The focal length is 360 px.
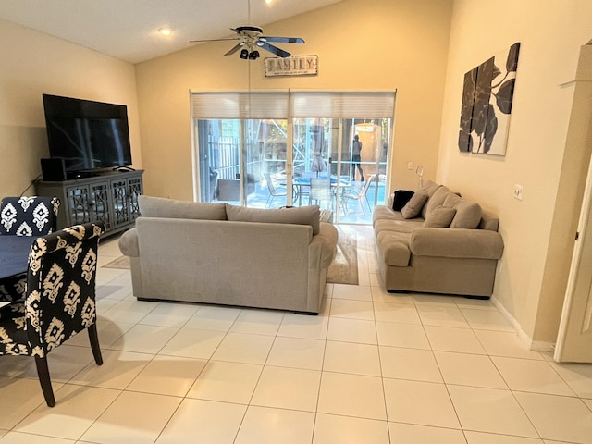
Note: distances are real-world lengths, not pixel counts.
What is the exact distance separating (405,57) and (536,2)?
302 centimetres

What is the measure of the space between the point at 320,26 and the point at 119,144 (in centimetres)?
375

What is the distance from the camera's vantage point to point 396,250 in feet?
11.5

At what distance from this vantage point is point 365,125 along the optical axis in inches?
249

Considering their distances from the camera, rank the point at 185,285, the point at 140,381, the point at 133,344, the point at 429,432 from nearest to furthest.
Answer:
the point at 429,432, the point at 140,381, the point at 133,344, the point at 185,285

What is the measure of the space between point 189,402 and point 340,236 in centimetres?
395

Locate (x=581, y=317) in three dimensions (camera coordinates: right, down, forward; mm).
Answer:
(1914, 642, 2438)

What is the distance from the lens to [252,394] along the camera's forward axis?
2166 mm

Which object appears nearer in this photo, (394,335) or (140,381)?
(140,381)

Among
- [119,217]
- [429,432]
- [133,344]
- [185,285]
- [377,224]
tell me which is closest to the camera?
[429,432]

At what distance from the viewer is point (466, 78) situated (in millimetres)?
4641

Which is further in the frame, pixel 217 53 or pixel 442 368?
pixel 217 53

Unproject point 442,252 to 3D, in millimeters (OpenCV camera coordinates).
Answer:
(1375, 291, 3406)

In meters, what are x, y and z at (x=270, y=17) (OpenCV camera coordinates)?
(-0.40, -3.26, 5.78)

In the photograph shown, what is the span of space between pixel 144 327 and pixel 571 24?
3781 mm

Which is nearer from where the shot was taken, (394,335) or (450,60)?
(394,335)

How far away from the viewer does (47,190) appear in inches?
174

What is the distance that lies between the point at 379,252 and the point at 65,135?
419 cm

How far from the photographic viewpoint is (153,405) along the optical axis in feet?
6.80

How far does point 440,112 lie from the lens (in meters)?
5.98

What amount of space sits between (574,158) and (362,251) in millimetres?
2923

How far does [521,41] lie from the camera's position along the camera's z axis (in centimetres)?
322

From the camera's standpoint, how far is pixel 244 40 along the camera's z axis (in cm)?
376
